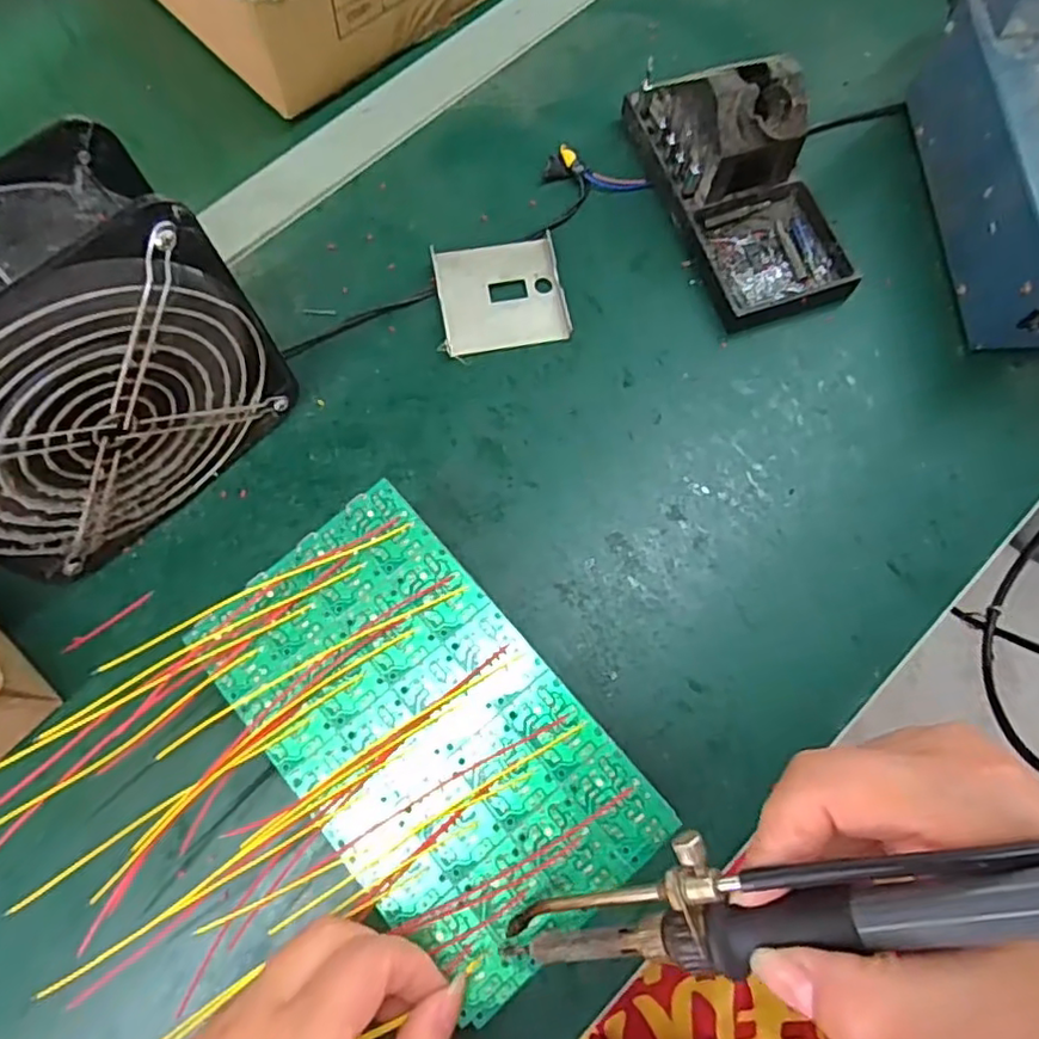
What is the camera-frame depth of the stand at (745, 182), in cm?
38.1
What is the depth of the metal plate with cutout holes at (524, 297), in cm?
39.2
